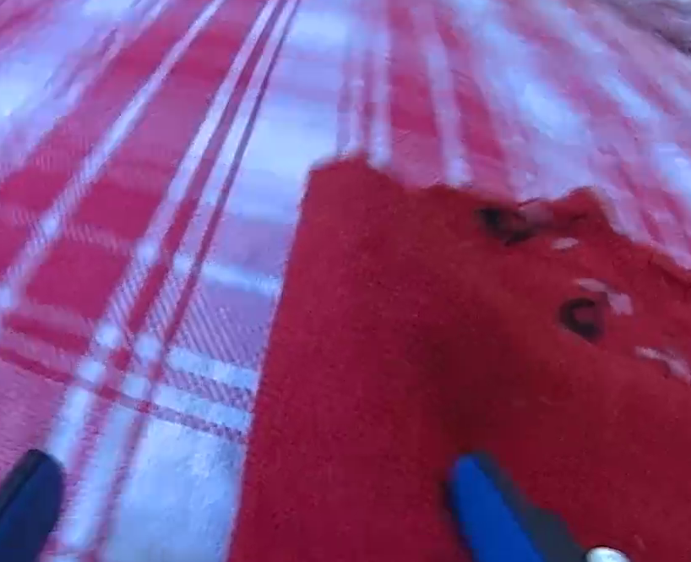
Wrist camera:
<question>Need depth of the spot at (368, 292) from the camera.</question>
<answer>5.6 inches.</answer>
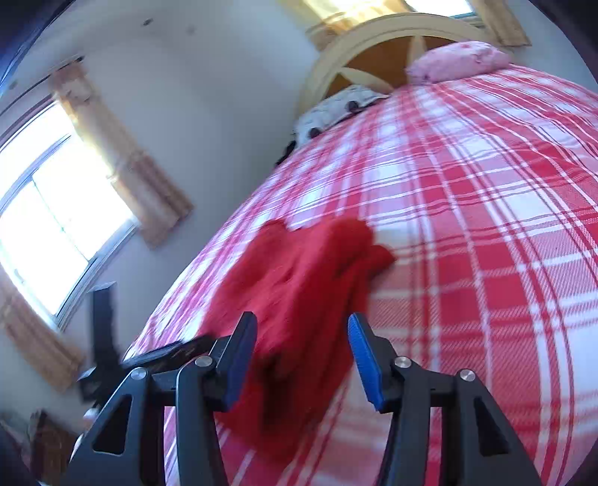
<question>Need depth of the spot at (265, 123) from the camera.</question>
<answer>68.9 inches.</answer>
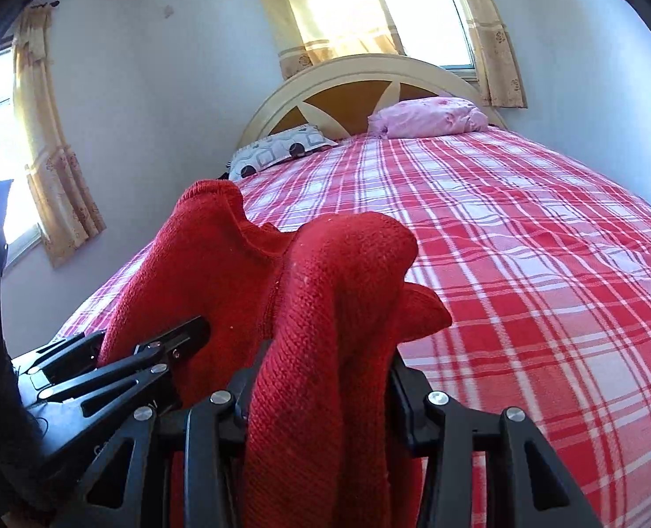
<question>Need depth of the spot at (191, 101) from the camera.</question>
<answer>63.3 inches.</answer>
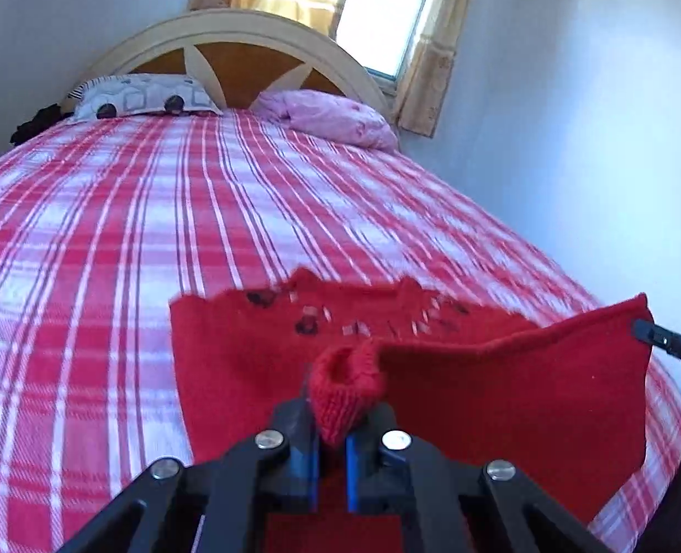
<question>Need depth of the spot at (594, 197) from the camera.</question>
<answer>52.0 inches.</answer>
